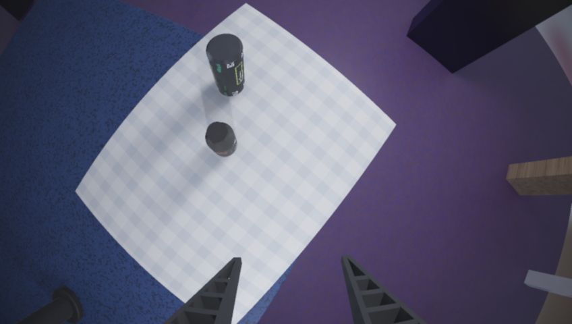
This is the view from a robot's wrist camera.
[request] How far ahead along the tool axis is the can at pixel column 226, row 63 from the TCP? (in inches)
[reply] 9.8 inches
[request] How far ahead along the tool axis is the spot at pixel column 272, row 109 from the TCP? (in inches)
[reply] 14.4 inches
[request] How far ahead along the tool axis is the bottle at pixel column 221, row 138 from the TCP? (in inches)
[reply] 9.2 inches
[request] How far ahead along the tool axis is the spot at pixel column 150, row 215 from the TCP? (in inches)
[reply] 10.1 inches
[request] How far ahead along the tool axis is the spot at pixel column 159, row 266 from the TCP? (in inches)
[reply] 8.6 inches
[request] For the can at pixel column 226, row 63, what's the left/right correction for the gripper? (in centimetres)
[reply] 8.5 centimetres to the left
